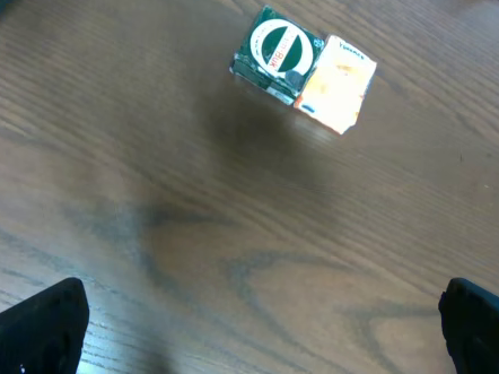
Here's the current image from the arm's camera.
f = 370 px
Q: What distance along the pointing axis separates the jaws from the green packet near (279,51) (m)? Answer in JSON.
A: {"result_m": 0.249}
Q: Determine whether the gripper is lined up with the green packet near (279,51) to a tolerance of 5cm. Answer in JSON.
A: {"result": true}
